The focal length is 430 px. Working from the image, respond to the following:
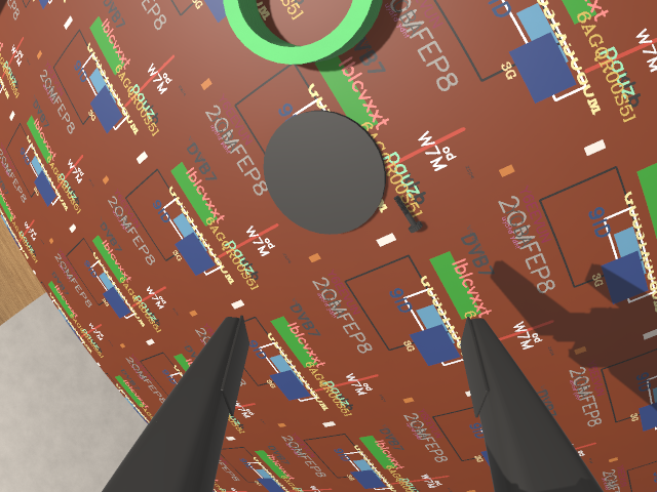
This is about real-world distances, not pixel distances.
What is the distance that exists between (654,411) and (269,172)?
1.233 feet

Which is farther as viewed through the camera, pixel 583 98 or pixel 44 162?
pixel 44 162

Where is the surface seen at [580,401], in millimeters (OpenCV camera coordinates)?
(207, 130, 301)

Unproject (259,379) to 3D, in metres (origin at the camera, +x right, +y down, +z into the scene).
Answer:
(-0.069, 0.132, 0.412)

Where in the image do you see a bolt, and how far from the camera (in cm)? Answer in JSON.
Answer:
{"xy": [409, 216], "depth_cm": 27.9}

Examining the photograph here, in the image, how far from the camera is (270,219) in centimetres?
32.4

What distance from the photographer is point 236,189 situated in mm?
323

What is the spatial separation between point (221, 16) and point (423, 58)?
142mm

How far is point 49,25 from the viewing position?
1.041ft

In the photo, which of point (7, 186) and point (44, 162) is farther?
point (7, 186)

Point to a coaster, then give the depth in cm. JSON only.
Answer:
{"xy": [324, 172], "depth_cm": 28.8}

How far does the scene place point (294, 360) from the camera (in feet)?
1.25

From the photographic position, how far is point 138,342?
1.513 ft

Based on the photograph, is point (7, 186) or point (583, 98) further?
point (7, 186)

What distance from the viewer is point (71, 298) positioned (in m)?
0.48

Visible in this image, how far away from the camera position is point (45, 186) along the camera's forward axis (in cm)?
40.8

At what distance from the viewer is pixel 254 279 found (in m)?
0.35

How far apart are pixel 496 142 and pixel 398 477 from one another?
35.5cm

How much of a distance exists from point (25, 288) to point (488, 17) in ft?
7.68
